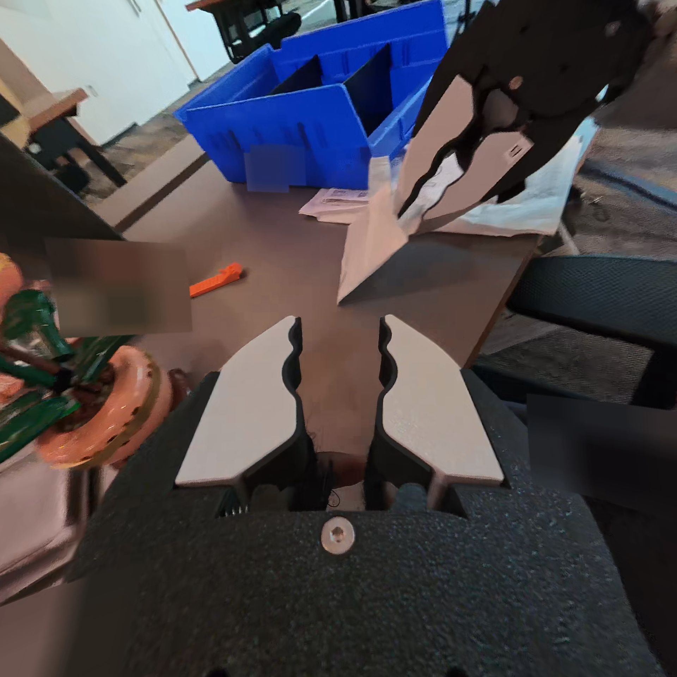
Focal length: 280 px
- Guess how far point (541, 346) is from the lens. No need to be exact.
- 87 cm
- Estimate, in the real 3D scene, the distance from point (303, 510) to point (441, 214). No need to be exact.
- 23 cm
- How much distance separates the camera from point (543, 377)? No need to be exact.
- 82 cm
